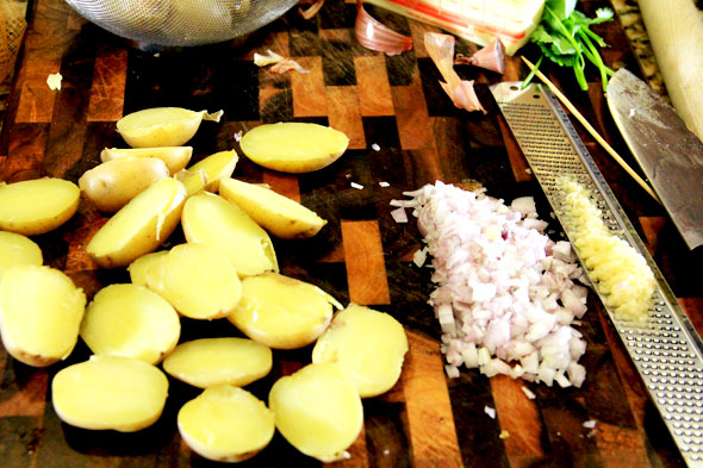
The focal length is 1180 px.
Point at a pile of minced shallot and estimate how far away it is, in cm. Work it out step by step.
Pixel: (501, 286)
Edges: (434, 186), (565, 386)
Size in pixels = √((565 - 434)² + (386 - 186)²) = 239 px
Actual size ≈ 12.5 cm
Depth = focal length · actual size / size in pixels = 1180 · 12.5 / 239 = 61.7 cm
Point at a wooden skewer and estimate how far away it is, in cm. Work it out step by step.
Pixel: (592, 130)
Edges: (523, 57), (660, 204)
Size in pixels = √((660 - 523)² + (204 - 57)²) = 201 px
Actual size ≈ 12.4 cm
Depth = focal length · actual size / size in pixels = 1180 · 12.4 / 201 = 72.8 cm
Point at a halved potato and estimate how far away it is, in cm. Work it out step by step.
Pixel: (110, 393)
Edges: (51, 394), (167, 393)
Size in pixels = √((167 - 51)² + (394 - 393)²) = 116 px
Actual size ≈ 5.4 cm
Depth = focal length · actual size / size in pixels = 1180 · 5.4 / 116 = 54.9 cm
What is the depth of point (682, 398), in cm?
59.3
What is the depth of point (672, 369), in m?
0.603
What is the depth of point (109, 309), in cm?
58.1
